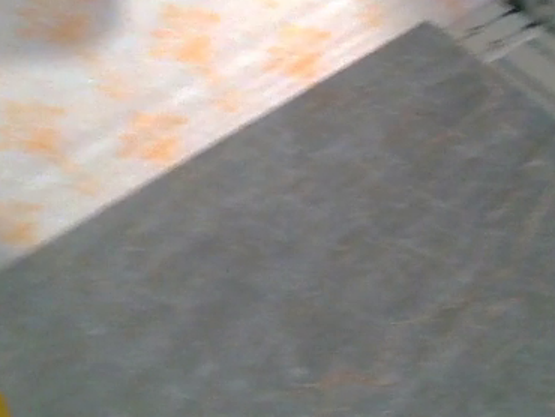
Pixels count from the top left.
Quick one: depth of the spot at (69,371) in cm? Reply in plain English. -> Close to 41.3cm.
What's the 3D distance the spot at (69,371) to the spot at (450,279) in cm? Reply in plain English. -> roughly 26.6cm
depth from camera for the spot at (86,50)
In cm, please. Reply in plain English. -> About 44.1cm.
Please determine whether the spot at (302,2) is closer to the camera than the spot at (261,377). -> No.
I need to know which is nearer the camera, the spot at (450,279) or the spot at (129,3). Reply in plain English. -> Should be the spot at (450,279).
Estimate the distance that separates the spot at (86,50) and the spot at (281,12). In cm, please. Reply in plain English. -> My estimate is 15.4cm.
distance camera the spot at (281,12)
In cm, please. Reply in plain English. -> The spot at (281,12) sits about 46.9cm away.
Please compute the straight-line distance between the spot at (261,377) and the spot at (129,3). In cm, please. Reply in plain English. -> That's roughly 28.2cm.
